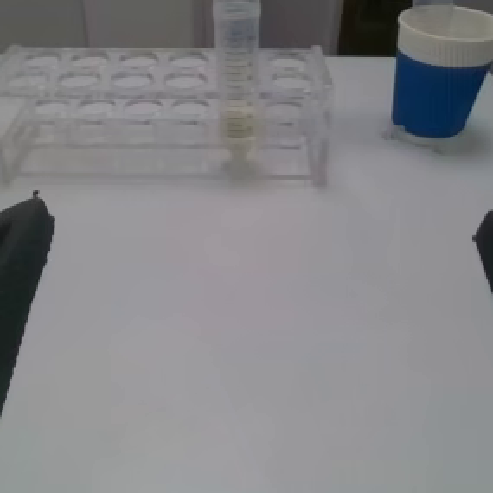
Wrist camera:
Which way, left or right in the camera's view, would the blue-and-white paper cup near [435, 115] move if kicked on the side turned toward the tall graduated tube near [234, 7]?
Answer: Right.
To crop away whatever lies beyond the blue-and-white paper cup near [435, 115], on the side opposite the tall graduated tube near [234, 7], which edge of the image would you trim, right or left?
Answer: Right.
